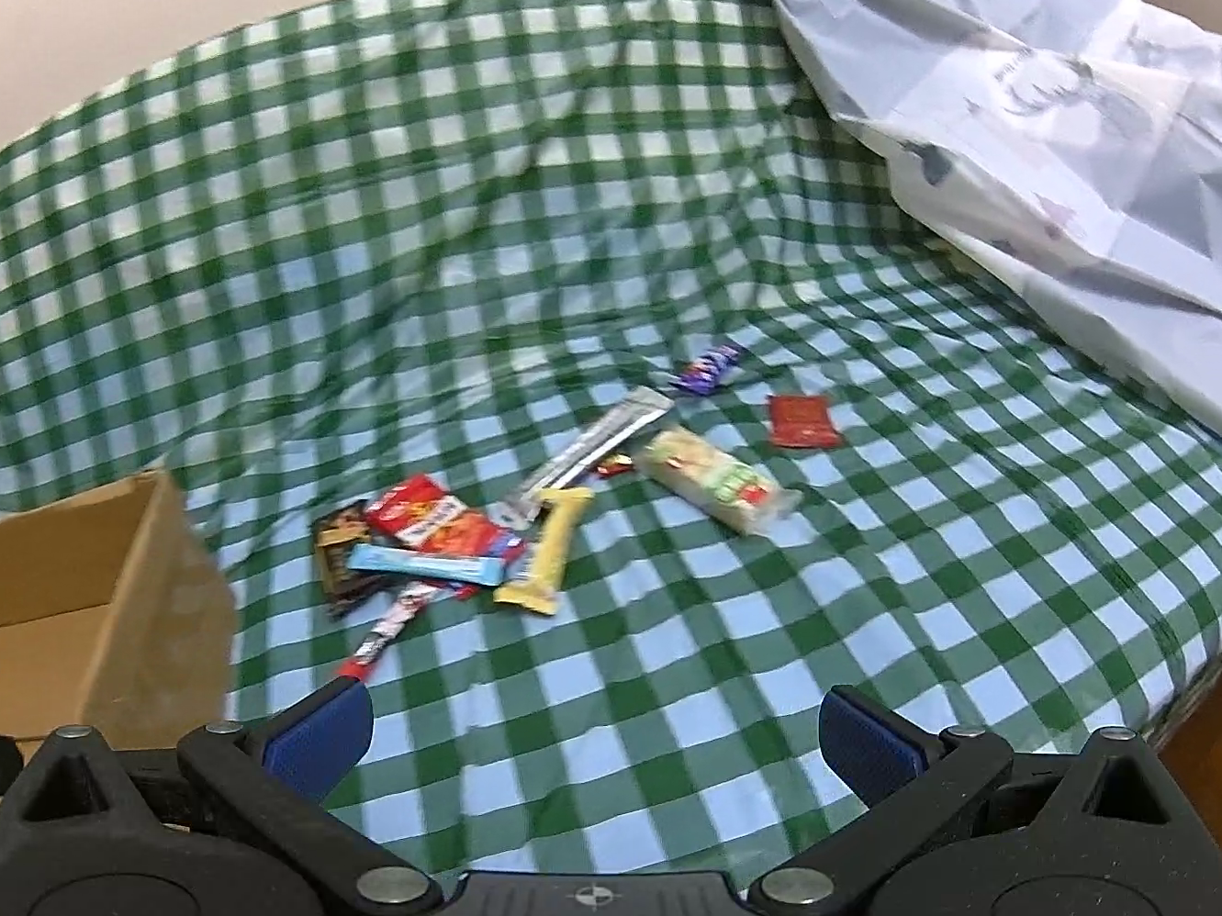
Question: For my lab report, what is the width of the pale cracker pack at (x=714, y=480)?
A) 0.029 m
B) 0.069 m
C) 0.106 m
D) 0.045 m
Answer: D)

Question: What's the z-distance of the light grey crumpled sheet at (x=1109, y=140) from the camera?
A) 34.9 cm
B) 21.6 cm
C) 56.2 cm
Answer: C)

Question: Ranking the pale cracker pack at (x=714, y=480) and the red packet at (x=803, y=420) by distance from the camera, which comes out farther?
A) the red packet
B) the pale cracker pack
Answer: A)

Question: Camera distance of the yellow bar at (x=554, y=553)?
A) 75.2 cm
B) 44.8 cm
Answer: B)

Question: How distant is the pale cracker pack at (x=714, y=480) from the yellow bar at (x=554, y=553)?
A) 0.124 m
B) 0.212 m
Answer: A)

